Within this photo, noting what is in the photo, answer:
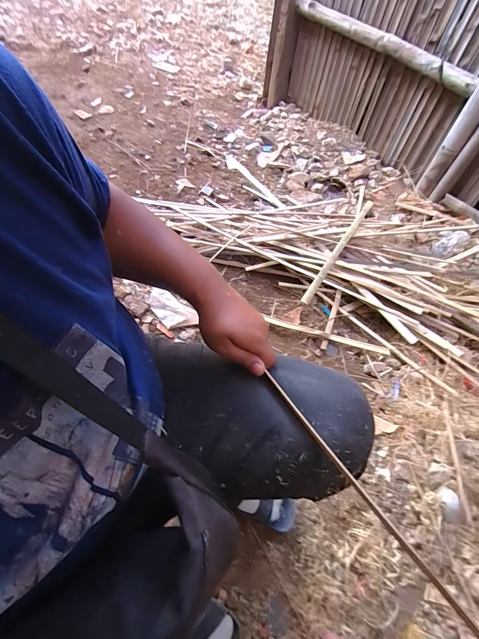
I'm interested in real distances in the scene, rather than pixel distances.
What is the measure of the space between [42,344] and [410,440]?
0.84m

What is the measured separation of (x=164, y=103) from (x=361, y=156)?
108.4 centimetres

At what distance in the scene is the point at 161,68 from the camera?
1.95 m

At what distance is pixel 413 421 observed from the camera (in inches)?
30.81

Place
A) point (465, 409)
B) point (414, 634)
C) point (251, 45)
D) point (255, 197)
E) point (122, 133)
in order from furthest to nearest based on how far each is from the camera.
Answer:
point (251, 45) → point (122, 133) → point (255, 197) → point (465, 409) → point (414, 634)

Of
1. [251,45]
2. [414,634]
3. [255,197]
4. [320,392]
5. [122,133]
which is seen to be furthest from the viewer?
[251,45]

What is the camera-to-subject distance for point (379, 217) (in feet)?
4.14

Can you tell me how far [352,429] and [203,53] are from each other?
2.65 meters

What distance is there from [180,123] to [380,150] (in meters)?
0.99

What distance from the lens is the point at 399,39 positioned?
3.861 ft

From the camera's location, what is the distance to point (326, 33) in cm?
136.9

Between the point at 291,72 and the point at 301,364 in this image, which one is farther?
the point at 291,72

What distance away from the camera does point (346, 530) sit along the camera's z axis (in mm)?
670

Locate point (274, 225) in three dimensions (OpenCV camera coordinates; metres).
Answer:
(0.122, -0.328, 1.078)

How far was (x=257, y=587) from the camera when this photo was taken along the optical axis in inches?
23.77

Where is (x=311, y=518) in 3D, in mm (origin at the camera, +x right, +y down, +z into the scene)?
(158, 436, 678)

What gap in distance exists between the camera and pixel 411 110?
49.70 inches

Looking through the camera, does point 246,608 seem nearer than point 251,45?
Yes

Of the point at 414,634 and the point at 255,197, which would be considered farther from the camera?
the point at 255,197

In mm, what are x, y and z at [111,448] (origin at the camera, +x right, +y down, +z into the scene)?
(-120, 121, 289)

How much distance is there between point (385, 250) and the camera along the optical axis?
1066 millimetres

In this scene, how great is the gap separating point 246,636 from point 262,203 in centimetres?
123.8

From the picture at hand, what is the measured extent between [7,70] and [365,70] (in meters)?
1.61
